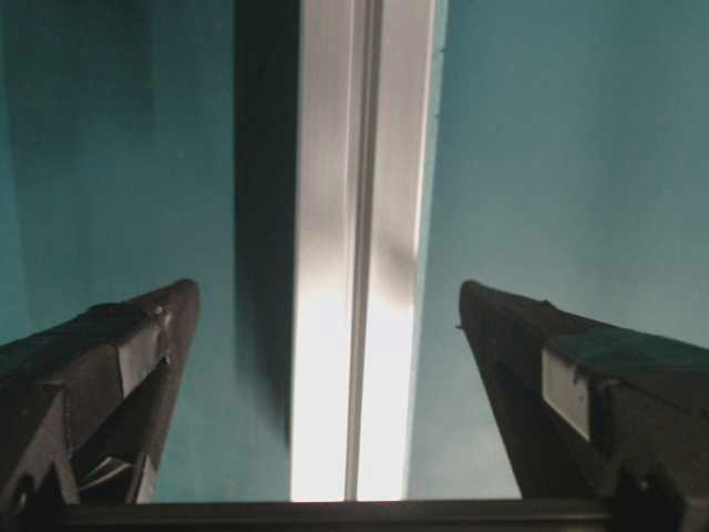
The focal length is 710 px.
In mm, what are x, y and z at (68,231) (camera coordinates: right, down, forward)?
(-78, -9, 203)

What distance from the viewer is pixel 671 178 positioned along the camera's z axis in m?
0.211

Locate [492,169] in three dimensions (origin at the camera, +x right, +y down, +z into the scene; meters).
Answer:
(0.046, -0.028, 0.215)

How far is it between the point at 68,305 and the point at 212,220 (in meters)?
0.050

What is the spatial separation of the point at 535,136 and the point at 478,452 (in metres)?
0.106

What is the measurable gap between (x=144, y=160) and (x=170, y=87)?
22mm

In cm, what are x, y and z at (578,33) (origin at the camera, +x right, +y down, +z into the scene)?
(6.8, -6.5, 20.3)

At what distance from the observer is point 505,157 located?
0.701ft

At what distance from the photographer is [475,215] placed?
0.218 meters

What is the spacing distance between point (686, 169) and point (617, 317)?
0.162 feet

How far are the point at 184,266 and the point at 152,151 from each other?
0.035 metres

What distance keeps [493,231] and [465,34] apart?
59mm

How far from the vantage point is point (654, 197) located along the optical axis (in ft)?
0.700

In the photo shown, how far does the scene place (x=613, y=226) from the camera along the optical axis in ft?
0.711

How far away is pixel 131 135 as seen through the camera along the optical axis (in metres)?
0.200

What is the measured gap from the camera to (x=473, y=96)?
21.0 centimetres

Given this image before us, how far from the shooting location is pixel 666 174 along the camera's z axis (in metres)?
0.211

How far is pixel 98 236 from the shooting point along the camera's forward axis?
205 mm
